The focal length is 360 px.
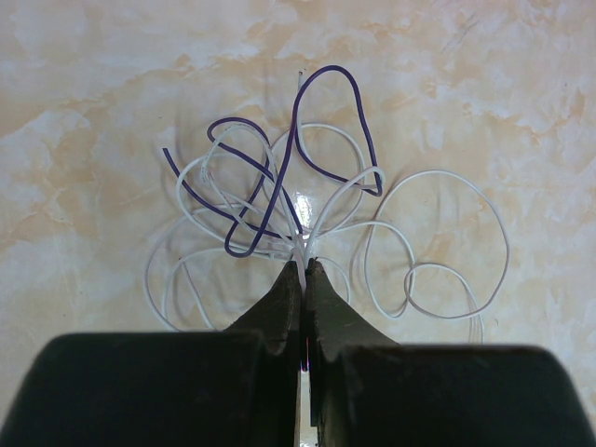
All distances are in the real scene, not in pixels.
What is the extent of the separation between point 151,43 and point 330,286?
12.8cm

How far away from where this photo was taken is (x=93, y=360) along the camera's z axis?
32mm

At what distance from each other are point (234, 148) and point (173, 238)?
50mm

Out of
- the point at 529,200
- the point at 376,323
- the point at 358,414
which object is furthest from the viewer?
the point at 529,200

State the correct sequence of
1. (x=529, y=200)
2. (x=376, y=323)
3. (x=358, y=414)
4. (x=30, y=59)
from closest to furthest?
(x=358, y=414) < (x=30, y=59) < (x=376, y=323) < (x=529, y=200)

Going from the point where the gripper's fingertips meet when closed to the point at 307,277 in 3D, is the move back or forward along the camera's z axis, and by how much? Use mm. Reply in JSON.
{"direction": "back", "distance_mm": 24}

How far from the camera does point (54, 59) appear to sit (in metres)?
0.142

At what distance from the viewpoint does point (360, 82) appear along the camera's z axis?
7.62 inches

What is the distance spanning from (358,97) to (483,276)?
0.464ft

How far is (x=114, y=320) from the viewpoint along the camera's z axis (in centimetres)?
15.6

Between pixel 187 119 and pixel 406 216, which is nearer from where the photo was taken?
pixel 187 119

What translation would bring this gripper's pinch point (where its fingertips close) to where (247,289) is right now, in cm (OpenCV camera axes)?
(-2.8, 1.2, 2.8)

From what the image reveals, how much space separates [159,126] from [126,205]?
37mm

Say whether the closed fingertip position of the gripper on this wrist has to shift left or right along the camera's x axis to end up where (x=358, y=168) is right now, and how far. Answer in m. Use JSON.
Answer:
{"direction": "right", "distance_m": 0.029}

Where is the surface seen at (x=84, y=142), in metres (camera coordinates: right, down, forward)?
(-0.089, -0.034, 0.147)

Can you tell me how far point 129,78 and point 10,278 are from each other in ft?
0.306

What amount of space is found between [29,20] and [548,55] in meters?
0.296

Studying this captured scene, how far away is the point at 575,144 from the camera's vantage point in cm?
26.3

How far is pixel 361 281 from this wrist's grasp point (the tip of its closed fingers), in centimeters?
6.2

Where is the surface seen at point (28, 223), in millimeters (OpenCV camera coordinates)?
(-108, 0, 142)

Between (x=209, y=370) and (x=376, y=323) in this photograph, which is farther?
(x=376, y=323)

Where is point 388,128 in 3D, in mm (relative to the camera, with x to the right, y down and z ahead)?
(48, -53, 202)

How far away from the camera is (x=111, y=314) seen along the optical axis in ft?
0.509

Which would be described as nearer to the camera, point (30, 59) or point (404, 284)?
point (30, 59)

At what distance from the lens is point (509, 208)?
0.793ft

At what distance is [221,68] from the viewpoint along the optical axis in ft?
0.544

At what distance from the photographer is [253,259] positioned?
0.178 metres
